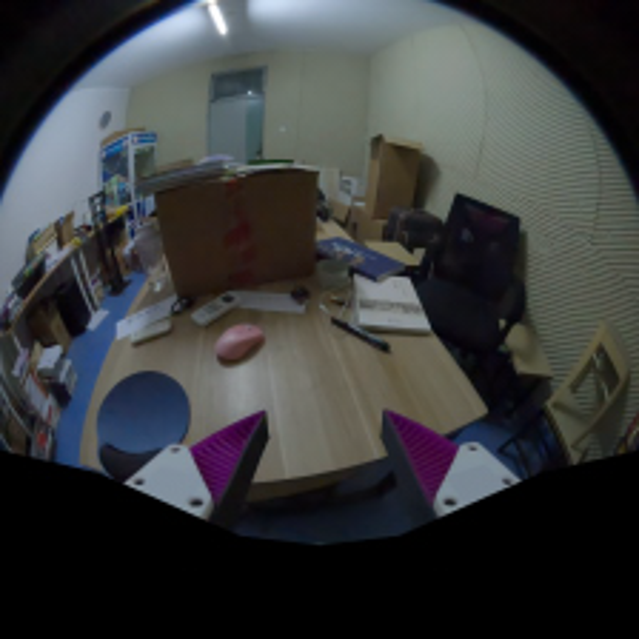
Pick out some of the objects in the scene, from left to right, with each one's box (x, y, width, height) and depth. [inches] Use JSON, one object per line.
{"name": "dark blue round mouse pad", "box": [97, 371, 94, 83], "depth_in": 13.6}
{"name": "white paper sheet", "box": [117, 297, 60, 42], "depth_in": 22.2}
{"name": "white remote control", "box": [128, 320, 43, 25], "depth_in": 20.6}
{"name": "clear plastic container", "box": [134, 217, 31, 74], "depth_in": 22.8}
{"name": "cardboard box", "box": [157, 168, 160, 129], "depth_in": 23.4}
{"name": "white remote control", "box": [191, 294, 49, 34], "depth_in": 23.0}
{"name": "pink computer mouse", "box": [214, 325, 51, 37], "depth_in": 18.5}
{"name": "white paper sheet", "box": [234, 291, 71, 23], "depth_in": 25.1}
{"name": "blue book", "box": [317, 237, 88, 45], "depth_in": 30.6}
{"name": "cardboard box", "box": [345, 205, 43, 37], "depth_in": 98.5}
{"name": "white book", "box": [354, 274, 77, 60], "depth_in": 24.3}
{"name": "cardboard box", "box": [365, 134, 57, 86], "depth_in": 72.8}
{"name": "black office chair", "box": [416, 194, 109, 180], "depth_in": 50.6}

